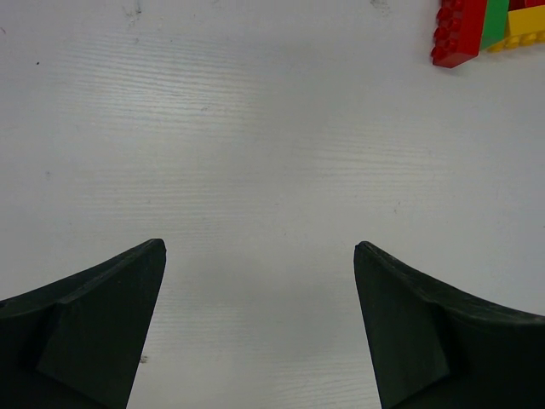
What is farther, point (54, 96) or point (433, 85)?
point (433, 85)

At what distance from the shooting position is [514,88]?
0.299 meters

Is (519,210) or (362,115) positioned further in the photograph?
(519,210)

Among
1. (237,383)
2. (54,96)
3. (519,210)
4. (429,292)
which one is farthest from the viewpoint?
(519,210)

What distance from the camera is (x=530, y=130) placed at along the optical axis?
1.002ft

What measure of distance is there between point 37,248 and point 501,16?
1.322 ft

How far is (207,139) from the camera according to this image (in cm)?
26.3

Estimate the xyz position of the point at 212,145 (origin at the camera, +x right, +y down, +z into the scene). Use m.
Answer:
(-0.045, -0.051, 0.264)

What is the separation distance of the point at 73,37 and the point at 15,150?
94 mm

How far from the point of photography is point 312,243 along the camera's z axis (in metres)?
0.283

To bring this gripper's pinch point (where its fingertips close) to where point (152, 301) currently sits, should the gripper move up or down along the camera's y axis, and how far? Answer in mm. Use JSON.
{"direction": "down", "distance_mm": 20}

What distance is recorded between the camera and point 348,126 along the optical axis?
27.9 centimetres

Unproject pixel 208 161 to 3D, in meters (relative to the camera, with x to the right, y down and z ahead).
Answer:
(-0.048, -0.038, 0.265)

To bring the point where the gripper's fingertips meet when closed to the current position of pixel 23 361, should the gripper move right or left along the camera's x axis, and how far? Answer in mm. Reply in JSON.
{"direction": "left", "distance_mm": 43}

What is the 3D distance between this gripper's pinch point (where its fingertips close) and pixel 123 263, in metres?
0.058

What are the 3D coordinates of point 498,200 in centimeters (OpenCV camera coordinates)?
(21.4, -0.8, 30.7)

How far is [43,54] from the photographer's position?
24.0 cm

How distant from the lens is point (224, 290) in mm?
275

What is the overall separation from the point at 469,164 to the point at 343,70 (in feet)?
0.471

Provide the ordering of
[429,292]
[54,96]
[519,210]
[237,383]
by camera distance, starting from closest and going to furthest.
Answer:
[429,292], [54,96], [237,383], [519,210]

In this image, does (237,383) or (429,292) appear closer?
(429,292)

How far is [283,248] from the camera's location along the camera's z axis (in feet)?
0.918

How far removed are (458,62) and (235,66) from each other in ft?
0.609

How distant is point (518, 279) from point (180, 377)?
32.5cm

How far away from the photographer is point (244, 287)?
0.278 m

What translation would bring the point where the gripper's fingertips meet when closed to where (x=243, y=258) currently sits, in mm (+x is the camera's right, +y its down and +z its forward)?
(-16, 24, 126)

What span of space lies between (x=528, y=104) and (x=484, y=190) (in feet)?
0.292
